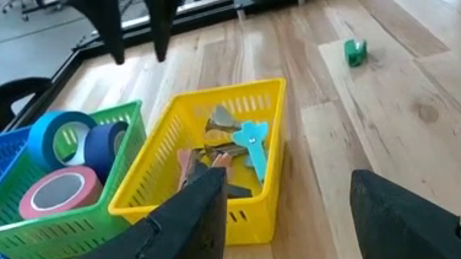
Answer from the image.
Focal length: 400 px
Find the depth of the yellow basket near (x=254, y=101). Answer in cm. Answer in JSON.
Answer:
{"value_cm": 37.8}
my fingertips and the green basket near (x=52, y=238): how far apart in cm? Answer in JSON.
Answer:
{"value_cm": 25.4}
Tell me the sideways distance I'd have to cover to line up with the yellow basket near (x=254, y=101). Answer in cm. Answer in JSON. Use signs: + is right.
Answer:
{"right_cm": -1.2}
Estimate how far the pink roll near (x=65, y=190) sits to the left or right of the gripper tips. Answer in cm. Answer in JSON. Positive means right.
Answer:
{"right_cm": -16.5}
Please find the distance between the dark blue roll near (x=107, y=134) and the gripper's fingertips. Answer in cm. Answer in JSON.
Answer:
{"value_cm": 28.3}
